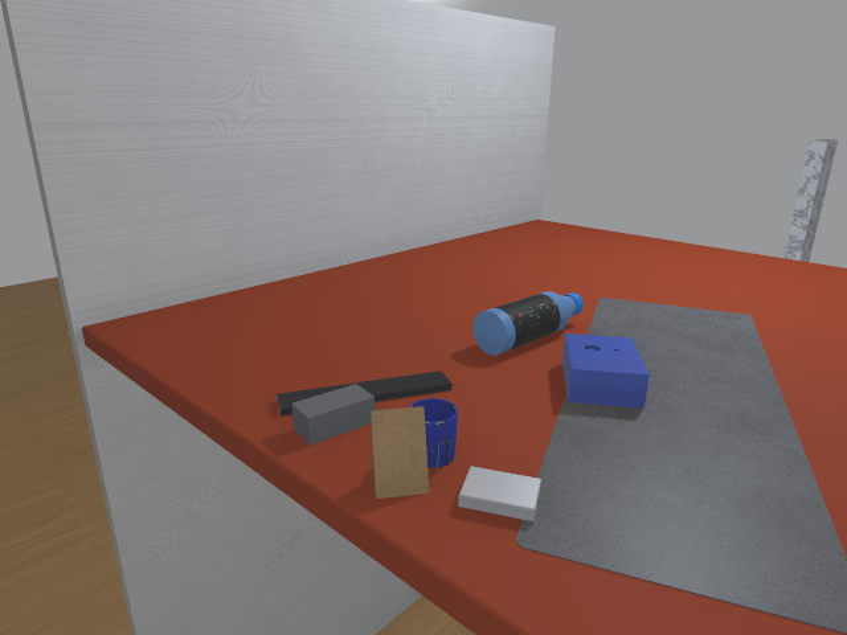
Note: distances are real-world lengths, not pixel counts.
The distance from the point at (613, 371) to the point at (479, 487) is 0.21 m.
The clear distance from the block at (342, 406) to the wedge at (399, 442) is 0.07 m.
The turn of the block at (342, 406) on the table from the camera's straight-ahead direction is 53°.
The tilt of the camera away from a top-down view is 70°.
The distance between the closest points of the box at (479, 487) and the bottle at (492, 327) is 0.24 m.
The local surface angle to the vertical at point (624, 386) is 0°.
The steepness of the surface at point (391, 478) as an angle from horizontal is 67°.
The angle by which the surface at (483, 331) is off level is 90°.
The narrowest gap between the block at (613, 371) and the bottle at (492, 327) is 0.05 m.
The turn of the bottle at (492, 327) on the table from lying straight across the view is 42°.
